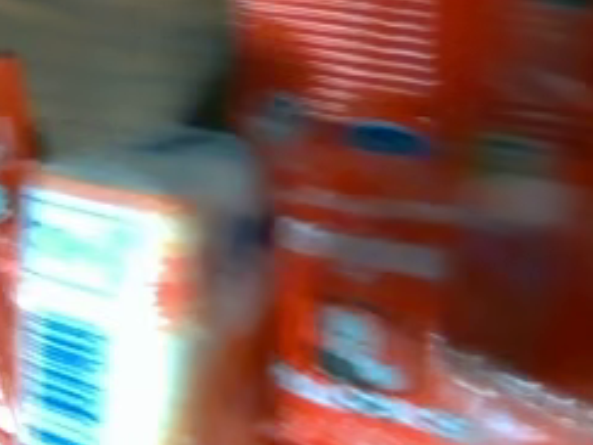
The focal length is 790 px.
[request] From this vantage point, how far off is the spot at pixel (83,378) in m? Round it. Digits only.
[reply] 0.11
[request] From this vantage point, how far off is the spot at pixel (305,348) in m? Round it. Digits only.
[reply] 0.12
[request] From this vantage point, how far off is the spot at pixel (35,147) in m? Round it. Digits only.
[reply] 0.16
[request] From this vantage point, how far off is the spot at pixel (6,149) in m? Round it. Digits only.
[reply] 0.16
[request] From this vantage point, how far off is the spot at pixel (290,346) in m? Round it. Digits only.
[reply] 0.13
[request] From this vantage point, how far off is the spot at pixel (448,154) in m? Round it. Digits only.
[reply] 0.11
[request] Tell me the distance between the spot at pixel (448,154) and the spot at pixel (71,117). Use m. Round it. Digits only.
[reply] 0.08
